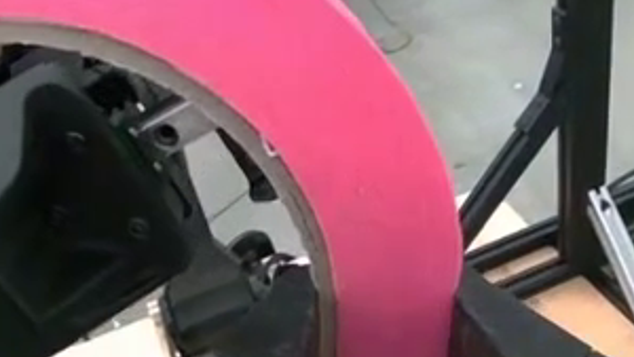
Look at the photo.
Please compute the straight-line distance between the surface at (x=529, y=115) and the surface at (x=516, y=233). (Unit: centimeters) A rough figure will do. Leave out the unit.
19
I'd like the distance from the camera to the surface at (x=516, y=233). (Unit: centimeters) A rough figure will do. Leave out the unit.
75
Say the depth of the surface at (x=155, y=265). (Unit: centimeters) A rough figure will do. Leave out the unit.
16
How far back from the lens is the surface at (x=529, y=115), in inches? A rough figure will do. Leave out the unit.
24
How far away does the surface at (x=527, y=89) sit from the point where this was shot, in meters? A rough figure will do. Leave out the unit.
2.76
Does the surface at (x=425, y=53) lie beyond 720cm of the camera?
no
